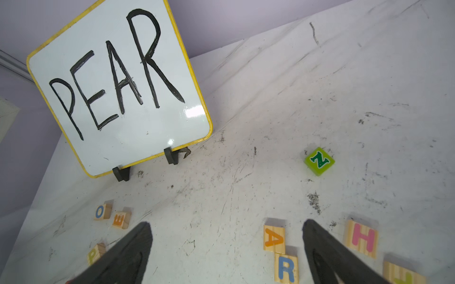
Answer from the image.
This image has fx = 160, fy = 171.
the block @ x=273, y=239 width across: 2.9 cm
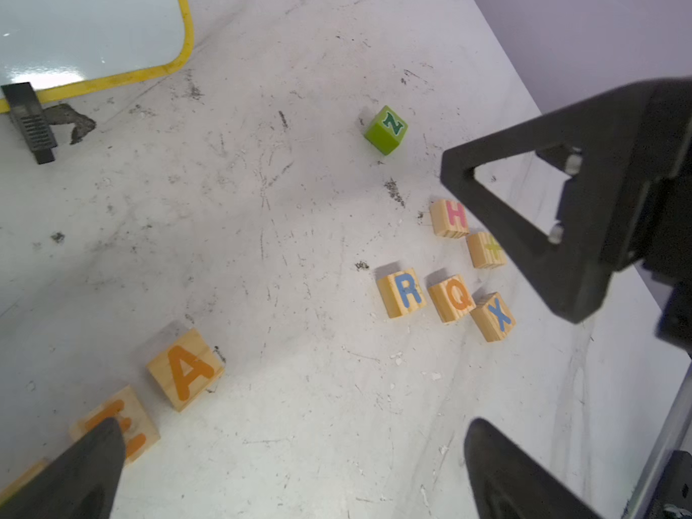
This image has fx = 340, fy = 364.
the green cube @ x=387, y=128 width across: 3.4 cm
